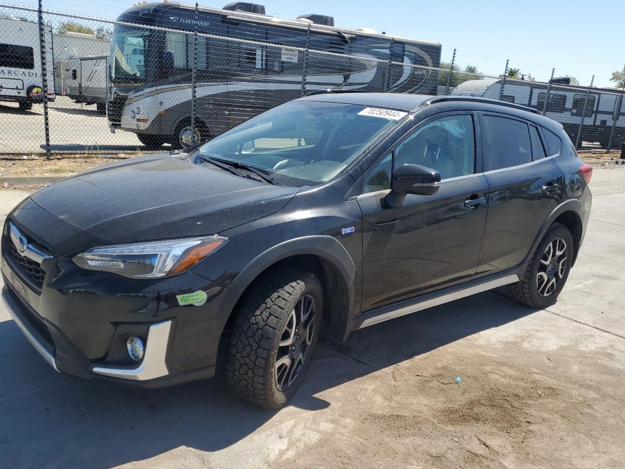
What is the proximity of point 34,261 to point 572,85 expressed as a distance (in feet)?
81.6

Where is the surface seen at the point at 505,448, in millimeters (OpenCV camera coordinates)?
(1011, 1121, 2971)

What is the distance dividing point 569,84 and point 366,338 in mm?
22745

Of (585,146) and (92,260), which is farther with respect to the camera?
(585,146)

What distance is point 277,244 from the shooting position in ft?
9.40

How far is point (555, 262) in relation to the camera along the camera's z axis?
500cm

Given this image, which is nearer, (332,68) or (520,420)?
(520,420)

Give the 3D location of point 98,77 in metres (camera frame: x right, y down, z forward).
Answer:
(-9.42, -6.89, 24.95)

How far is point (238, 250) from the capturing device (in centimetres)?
275

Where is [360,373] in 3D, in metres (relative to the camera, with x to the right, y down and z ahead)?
(0.31, 0.90, 3.65)

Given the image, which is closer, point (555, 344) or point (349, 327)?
point (349, 327)

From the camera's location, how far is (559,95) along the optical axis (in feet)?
70.1

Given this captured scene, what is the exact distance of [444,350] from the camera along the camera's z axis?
408 centimetres

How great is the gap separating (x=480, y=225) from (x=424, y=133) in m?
0.79

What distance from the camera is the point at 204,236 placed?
271cm

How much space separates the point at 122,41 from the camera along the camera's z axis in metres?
12.7

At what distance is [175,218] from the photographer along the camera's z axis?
2756 millimetres

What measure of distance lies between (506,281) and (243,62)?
33.8 feet

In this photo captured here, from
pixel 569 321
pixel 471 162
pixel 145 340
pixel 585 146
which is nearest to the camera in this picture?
pixel 145 340

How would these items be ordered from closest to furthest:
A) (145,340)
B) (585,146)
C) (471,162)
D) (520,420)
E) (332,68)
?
(145,340) → (520,420) → (471,162) → (332,68) → (585,146)

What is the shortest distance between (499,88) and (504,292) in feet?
52.6

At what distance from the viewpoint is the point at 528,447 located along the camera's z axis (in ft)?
9.82

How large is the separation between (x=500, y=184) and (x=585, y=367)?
1.41m
